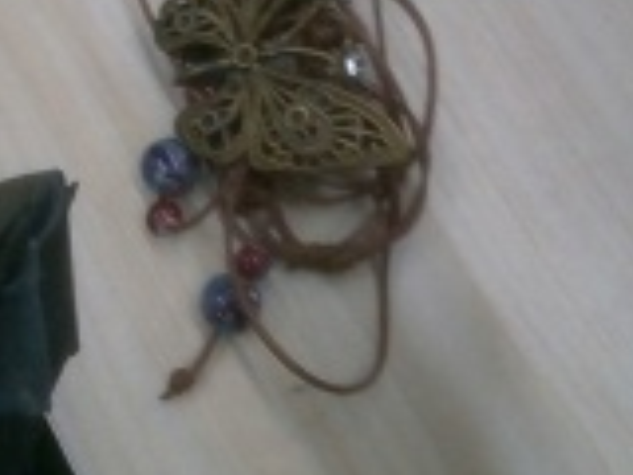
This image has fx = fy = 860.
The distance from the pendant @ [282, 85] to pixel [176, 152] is 21 millimeters.
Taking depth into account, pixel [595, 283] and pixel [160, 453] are 79 millimeters apart.
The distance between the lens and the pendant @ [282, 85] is 137 millimeters.
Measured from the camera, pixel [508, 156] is 152 millimeters away.
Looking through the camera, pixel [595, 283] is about 150 millimeters away.
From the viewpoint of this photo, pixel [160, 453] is 144 millimeters away.
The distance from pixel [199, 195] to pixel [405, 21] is 49 millimeters.
